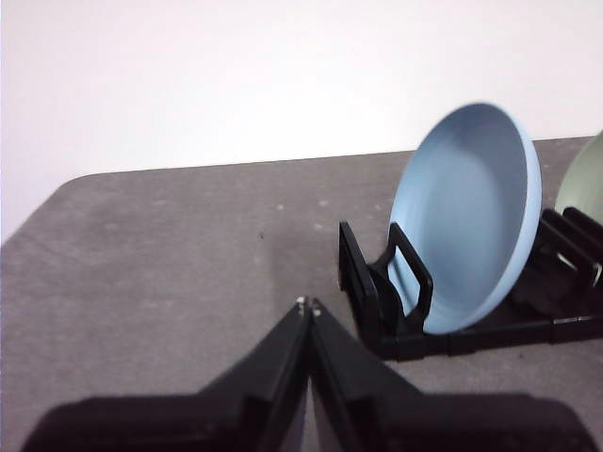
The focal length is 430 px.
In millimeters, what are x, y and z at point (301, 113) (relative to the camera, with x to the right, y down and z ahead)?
(-12, -208, 787)

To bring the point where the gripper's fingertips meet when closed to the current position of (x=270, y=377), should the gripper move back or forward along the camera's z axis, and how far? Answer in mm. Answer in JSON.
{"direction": "back", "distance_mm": 48}

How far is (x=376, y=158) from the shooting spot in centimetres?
80.0

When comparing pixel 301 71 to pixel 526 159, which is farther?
pixel 301 71

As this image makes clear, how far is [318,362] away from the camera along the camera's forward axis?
3.91 inches

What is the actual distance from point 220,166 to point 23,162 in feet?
1.129

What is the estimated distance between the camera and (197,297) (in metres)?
0.453

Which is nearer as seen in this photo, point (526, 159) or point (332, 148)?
point (526, 159)

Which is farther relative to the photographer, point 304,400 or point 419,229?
point 419,229

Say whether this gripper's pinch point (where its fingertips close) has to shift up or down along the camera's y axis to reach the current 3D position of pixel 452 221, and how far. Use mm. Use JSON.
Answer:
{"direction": "up", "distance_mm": 31}

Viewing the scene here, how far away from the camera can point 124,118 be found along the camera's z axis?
752 millimetres

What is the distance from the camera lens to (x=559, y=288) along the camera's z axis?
1.326 feet

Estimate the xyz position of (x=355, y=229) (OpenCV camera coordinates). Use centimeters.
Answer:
(6.3, 0.4, 57.1)

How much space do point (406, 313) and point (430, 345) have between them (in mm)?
42

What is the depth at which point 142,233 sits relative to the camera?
1.908ft

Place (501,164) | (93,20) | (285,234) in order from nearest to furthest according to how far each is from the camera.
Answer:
1. (501,164)
2. (285,234)
3. (93,20)

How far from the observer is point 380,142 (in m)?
0.830

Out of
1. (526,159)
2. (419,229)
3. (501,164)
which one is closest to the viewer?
(526,159)

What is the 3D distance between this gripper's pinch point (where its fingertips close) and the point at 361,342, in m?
0.271

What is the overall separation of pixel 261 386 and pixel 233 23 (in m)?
0.735

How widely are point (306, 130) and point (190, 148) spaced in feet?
0.713

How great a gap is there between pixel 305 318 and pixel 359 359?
2.5cm

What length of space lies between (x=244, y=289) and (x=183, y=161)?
1.381 ft

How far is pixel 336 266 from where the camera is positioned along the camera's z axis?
1.627ft

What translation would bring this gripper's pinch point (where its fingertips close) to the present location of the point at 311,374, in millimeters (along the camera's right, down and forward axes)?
(1, 13, -17)

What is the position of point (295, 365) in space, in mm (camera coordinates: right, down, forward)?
(-3, 31, 97)

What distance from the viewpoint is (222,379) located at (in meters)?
0.084
